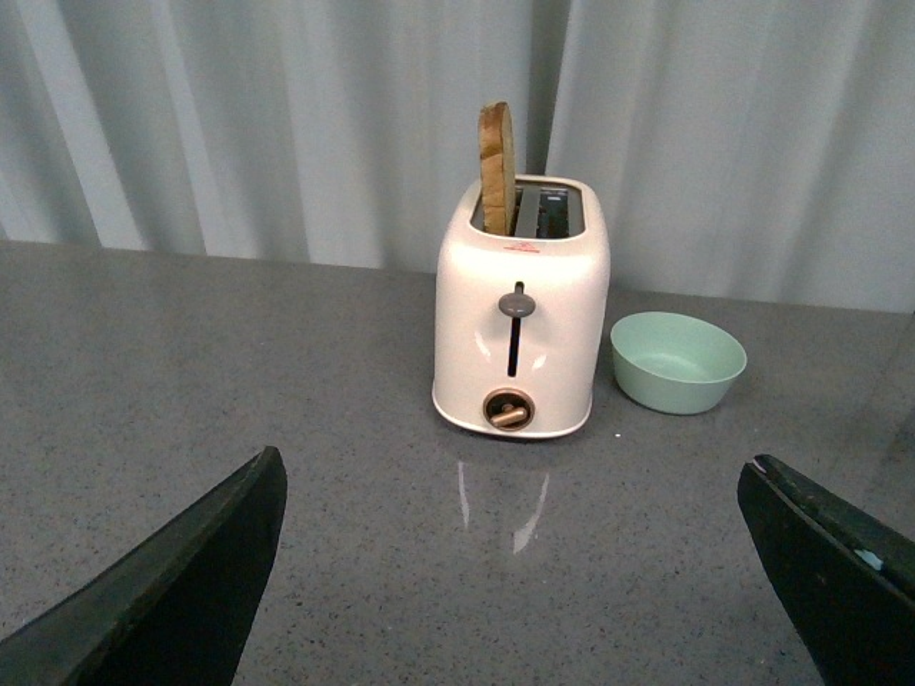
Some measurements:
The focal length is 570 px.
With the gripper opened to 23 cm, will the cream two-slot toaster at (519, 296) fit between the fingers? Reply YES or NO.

YES.

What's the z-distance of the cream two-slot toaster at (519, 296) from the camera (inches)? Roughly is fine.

14 in.

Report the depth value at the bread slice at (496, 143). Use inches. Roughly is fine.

16 in.

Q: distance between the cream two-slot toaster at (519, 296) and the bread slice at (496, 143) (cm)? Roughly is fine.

12 cm.

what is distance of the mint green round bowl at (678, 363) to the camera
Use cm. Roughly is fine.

56 cm.

